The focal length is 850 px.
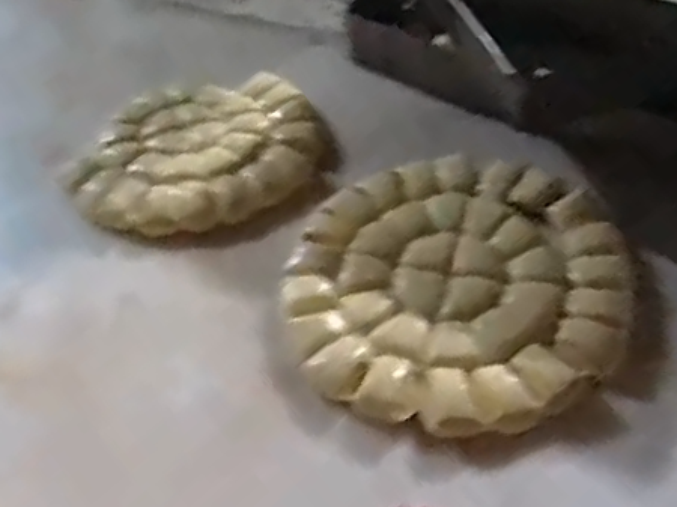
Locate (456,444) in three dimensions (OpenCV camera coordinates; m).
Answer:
(0.089, 0.144, 0.667)

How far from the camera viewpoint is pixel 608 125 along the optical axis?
0.87m

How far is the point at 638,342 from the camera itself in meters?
0.71

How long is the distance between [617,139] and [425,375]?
344mm

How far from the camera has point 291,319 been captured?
2.446ft

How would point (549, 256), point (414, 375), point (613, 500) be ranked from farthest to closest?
point (549, 256), point (414, 375), point (613, 500)

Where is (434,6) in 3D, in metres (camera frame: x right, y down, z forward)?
(0.101, -0.261, 0.882)

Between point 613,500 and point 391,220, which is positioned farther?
point 391,220

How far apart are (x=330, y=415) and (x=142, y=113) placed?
0.43m

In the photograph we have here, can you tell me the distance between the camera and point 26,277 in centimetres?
81.8

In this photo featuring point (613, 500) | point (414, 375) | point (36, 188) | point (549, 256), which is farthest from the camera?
point (36, 188)

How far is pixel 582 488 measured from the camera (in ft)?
2.04

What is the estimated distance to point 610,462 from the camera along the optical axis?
647mm

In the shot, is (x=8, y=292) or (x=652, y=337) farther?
(x=8, y=292)

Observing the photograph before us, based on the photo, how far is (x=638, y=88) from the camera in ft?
2.67

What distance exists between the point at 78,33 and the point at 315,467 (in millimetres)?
748

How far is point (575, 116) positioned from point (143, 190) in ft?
1.49

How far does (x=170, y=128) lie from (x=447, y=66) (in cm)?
31.4

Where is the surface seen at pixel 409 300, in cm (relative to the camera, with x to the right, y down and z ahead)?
(6.5, 4.1, 79.1)

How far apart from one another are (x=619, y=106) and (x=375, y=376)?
378 mm

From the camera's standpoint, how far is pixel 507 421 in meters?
0.66

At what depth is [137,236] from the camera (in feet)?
2.81

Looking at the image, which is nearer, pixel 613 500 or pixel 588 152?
pixel 613 500
